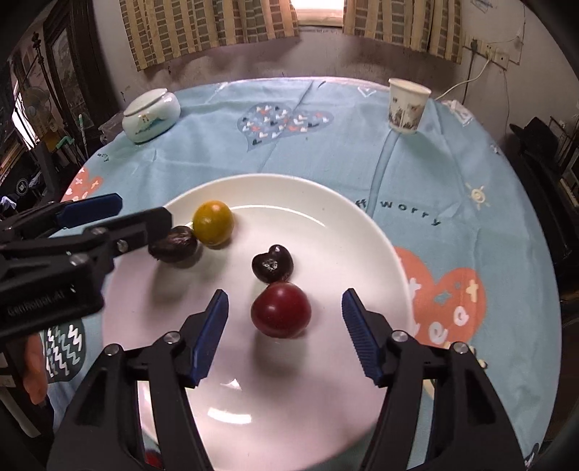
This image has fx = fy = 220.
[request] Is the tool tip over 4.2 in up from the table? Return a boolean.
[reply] False
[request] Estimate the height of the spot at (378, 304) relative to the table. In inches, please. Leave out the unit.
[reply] 0.7
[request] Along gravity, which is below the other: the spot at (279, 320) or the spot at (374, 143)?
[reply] spot at (374, 143)
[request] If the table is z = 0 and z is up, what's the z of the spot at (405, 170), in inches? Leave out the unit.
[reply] 0.0
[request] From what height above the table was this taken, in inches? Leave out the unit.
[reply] 7.1
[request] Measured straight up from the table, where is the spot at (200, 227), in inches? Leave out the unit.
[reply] 1.5
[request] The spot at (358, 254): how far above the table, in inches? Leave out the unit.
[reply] 0.7
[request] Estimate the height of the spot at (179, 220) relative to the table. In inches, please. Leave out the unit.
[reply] 1.0
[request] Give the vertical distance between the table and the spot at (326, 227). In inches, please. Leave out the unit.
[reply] 0.7
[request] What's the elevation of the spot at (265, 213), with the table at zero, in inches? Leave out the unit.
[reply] 0.6
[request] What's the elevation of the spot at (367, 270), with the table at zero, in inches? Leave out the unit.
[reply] 0.7
